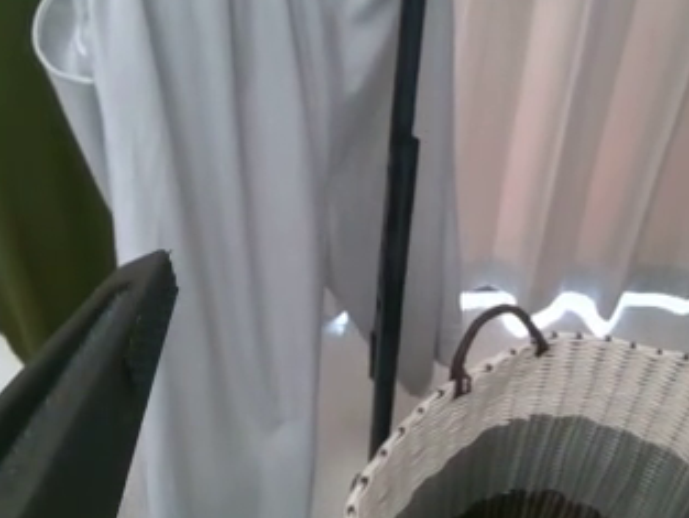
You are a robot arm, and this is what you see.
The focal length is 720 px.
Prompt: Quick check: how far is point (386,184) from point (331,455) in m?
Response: 0.75 m

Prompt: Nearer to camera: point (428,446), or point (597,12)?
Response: point (428,446)

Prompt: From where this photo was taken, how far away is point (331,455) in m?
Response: 1.29 m

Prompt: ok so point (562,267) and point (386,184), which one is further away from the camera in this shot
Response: point (562,267)

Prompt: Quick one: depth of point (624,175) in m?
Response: 1.51 m

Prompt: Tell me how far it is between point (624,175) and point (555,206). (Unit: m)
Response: 0.16 m

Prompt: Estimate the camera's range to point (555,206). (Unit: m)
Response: 1.53 m

